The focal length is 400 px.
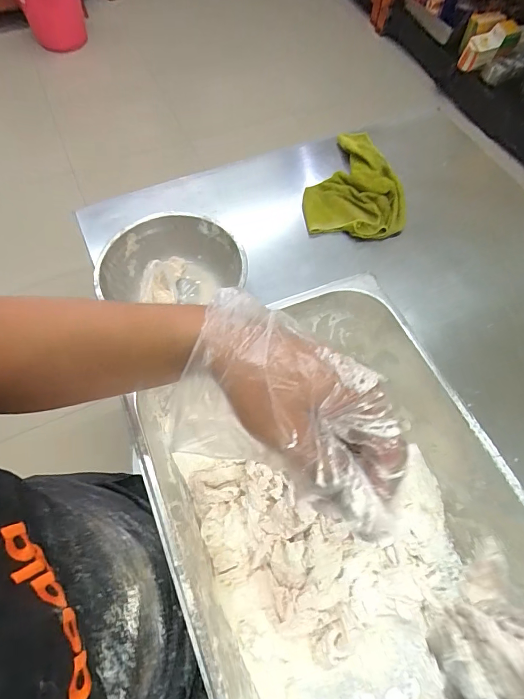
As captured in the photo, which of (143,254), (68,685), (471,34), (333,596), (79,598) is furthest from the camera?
(471,34)

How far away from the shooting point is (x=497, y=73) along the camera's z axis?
6.370 feet

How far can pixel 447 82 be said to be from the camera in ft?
7.092

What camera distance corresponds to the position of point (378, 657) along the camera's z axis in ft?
1.418

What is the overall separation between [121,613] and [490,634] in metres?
0.236

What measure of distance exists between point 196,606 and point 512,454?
445mm

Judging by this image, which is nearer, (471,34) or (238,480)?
(238,480)

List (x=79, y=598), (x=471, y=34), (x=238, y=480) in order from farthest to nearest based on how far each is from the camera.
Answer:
(x=471, y=34)
(x=238, y=480)
(x=79, y=598)

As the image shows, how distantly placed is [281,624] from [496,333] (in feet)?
1.643

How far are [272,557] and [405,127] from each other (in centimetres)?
90.1

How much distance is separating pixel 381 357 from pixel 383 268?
23.0 centimetres

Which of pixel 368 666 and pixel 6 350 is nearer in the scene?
pixel 6 350

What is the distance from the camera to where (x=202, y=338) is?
0.703 ft

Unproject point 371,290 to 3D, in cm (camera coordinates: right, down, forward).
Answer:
(12.9, -7.0, 47.0)

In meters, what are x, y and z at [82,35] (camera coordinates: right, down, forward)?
(-0.999, -1.747, 2.216)

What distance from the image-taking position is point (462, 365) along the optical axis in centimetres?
58.7

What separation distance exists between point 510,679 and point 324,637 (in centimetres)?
33.8

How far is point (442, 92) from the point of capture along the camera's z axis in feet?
7.390

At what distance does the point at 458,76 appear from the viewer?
2.074 meters

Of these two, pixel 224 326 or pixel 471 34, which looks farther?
pixel 471 34

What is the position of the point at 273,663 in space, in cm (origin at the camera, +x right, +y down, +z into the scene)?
(1.2, 32.6, 41.3)

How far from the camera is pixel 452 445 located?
43.4 centimetres

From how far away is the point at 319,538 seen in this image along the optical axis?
430 mm
